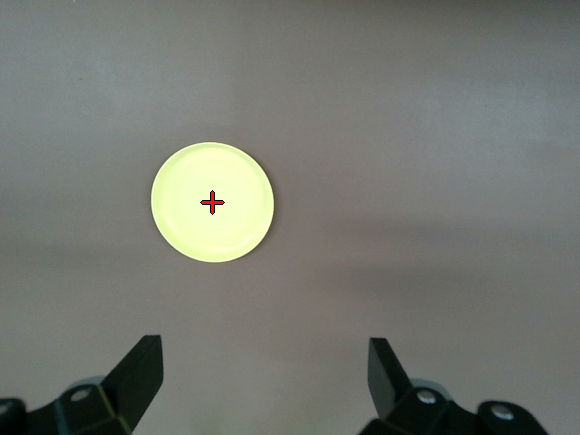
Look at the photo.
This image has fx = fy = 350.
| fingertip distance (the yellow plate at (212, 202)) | 40.7 centimeters. |
